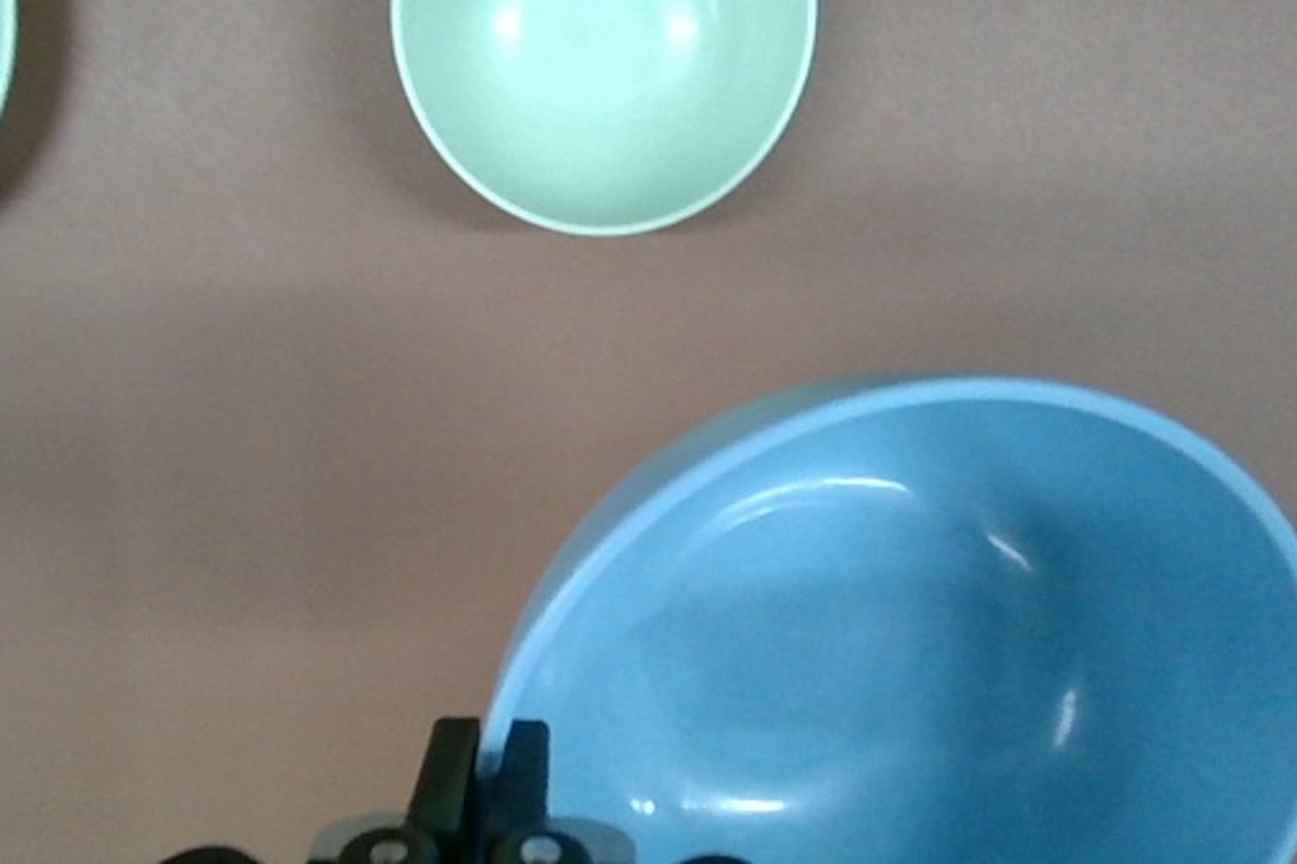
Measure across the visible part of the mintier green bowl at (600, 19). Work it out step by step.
True size ≈ 13.6 cm
Opposite edges: (391, 26), (816, 26)
Size in the image = 816 − 391 = 425 px
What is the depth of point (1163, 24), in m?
0.373
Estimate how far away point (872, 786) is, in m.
0.197
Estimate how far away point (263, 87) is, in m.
0.366
